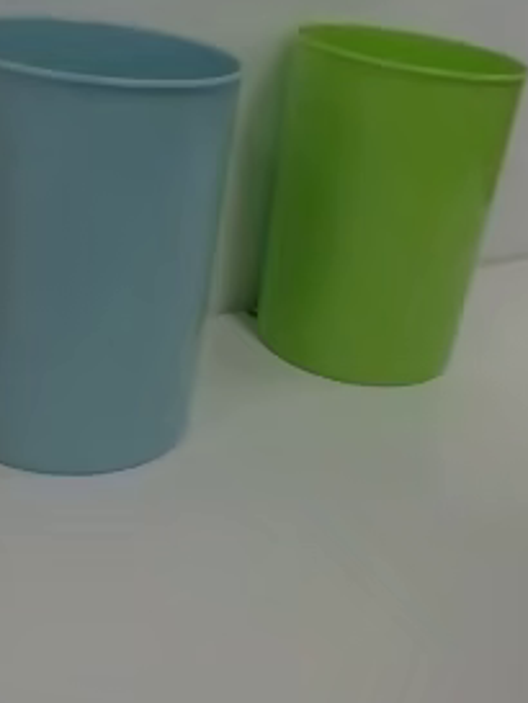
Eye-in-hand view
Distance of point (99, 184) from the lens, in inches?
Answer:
19.3 in, roughly.
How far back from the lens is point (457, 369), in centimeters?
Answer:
Around 76.1 cm.
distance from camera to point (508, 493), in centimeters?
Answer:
60.6 cm.
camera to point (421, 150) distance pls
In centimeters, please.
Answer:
Approximately 63.8 cm.
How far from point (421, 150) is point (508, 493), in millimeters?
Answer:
Close to 219 mm.
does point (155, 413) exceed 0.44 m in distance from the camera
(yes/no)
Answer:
Yes
